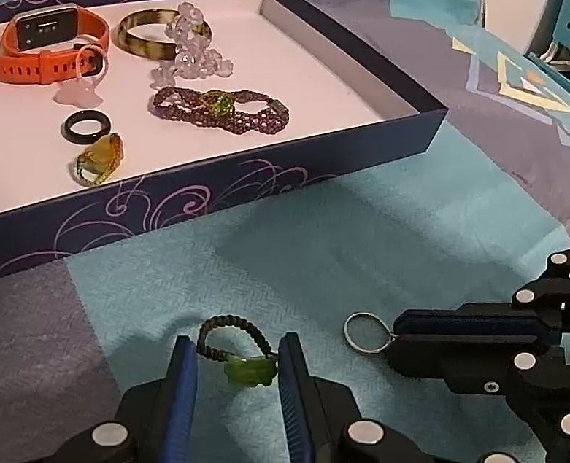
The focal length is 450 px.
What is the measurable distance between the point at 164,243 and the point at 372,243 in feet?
0.287

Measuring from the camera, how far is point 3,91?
0.644 ft

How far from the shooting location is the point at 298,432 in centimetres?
8.4

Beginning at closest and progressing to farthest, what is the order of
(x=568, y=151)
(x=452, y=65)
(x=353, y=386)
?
(x=353, y=386), (x=568, y=151), (x=452, y=65)

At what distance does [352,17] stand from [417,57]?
80 millimetres

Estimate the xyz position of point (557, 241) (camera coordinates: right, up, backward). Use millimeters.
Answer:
(162, -6, -231)

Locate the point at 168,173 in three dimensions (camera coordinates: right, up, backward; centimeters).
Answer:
(-3.8, 2.0, -14.5)

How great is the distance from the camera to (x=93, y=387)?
0.121m

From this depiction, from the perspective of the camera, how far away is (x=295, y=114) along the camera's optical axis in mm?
241

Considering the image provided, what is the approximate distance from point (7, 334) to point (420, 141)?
0.718ft

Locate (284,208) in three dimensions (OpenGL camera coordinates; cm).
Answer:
(0.0, 1.0, -19.2)

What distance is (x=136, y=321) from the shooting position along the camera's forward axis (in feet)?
0.460

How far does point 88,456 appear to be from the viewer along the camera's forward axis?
67 mm

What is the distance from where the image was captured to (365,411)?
139 mm

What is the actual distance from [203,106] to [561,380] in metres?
0.196

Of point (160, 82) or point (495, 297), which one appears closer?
point (495, 297)

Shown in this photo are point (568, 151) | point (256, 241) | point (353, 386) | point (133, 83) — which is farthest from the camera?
point (568, 151)

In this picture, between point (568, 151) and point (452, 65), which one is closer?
point (568, 151)

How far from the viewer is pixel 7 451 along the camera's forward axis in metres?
0.099

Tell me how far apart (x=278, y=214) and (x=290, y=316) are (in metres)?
0.049

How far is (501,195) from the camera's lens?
9.67 inches

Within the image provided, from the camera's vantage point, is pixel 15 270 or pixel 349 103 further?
pixel 349 103

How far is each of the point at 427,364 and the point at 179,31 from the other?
206mm
